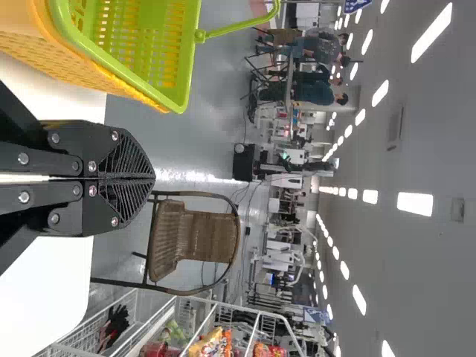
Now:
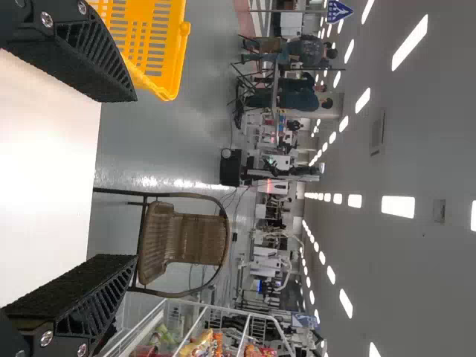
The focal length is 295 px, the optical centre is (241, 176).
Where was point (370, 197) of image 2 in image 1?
[386, 193]
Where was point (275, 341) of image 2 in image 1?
[286, 337]
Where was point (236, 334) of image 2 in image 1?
[246, 328]
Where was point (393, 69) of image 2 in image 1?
[412, 62]
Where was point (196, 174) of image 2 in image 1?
[209, 168]
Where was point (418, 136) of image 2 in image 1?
[437, 131]
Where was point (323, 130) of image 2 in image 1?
[338, 123]
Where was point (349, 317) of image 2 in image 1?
[363, 314]
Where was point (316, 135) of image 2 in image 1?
[332, 128]
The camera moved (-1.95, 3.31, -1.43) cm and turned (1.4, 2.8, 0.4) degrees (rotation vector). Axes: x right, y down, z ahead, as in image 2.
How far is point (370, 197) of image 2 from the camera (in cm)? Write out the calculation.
Same point in image 1: (386, 193)
Lens distortion: small
Corrected for the turn = (386, 193) rotated by (-1.4, -2.8, -0.4) degrees = (369, 199)
Shift in y = 199 − 197 = 2 px, too small to triangulate
Estimated depth ≈ 549.5 cm
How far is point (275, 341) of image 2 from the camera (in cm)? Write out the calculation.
Same point in image 1: (286, 337)
Lens distortion: small
Corrected for the turn = (286, 337) rotated by (-1.4, -2.8, -0.4) degrees = (273, 345)
Shift in y = 345 − 341 = 4 px, too small to triangulate
Estimated depth ≈ 331.6 cm
